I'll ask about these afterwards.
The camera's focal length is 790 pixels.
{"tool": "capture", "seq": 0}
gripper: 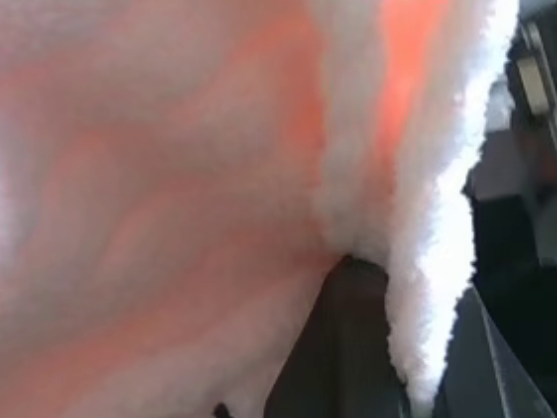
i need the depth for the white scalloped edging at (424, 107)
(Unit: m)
approximately 0.141 m

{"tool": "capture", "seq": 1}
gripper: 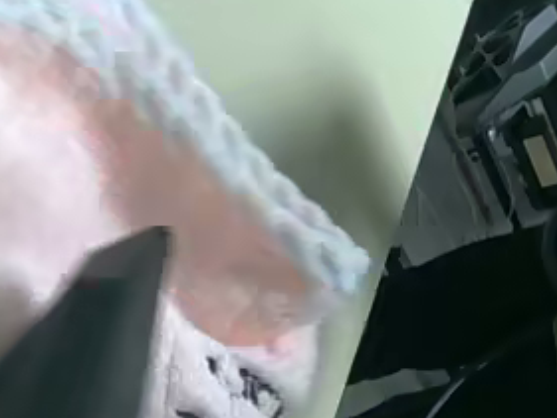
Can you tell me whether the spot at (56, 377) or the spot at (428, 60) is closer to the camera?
the spot at (56, 377)

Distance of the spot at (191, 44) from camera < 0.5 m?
yes

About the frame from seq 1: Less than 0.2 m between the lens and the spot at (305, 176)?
no

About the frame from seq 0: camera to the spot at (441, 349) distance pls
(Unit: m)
approximately 0.127 m

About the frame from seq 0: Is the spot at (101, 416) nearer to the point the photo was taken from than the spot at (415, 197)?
no

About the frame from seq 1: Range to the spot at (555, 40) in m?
approximately 0.264 m

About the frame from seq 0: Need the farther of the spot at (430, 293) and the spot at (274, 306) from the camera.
the spot at (274, 306)

